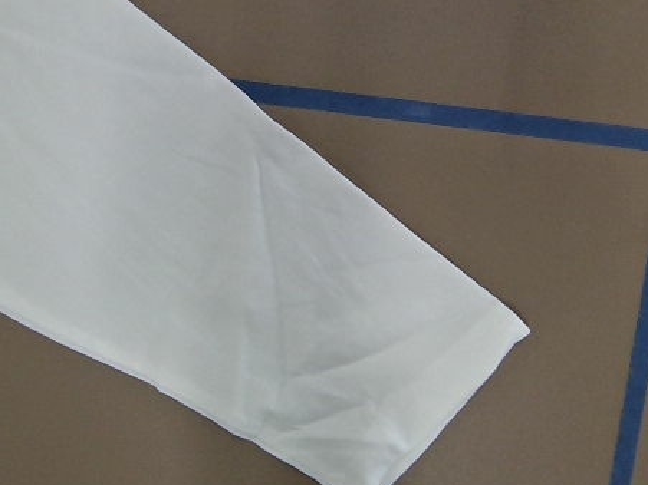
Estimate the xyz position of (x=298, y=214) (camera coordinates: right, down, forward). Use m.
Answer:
(-0.013, -0.014, 0.325)

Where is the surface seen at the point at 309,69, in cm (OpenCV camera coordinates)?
(-0.7, -8.3, 32.0)

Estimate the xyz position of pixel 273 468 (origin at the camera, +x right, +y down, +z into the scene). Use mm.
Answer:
(-25, 115, 338)

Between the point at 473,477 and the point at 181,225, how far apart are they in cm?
19.1

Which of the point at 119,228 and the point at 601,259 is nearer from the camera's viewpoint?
the point at 601,259

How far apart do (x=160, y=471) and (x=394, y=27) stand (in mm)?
251

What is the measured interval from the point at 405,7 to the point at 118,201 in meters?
0.169

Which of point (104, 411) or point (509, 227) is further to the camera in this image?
point (104, 411)

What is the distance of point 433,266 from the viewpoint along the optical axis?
320 mm

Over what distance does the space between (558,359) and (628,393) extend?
0.037 metres

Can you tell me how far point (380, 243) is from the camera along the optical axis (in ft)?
1.056

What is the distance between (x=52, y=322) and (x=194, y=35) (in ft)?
0.531

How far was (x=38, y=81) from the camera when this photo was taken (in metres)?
0.333

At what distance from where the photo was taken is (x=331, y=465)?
332mm

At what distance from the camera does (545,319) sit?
31.8cm

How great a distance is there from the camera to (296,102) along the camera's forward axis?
1.056 ft

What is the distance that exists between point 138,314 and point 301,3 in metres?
0.173

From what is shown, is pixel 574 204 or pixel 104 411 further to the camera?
pixel 104 411

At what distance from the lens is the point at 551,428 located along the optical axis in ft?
1.058

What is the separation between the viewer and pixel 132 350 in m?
0.339

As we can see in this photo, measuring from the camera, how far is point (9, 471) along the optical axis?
35.1 centimetres
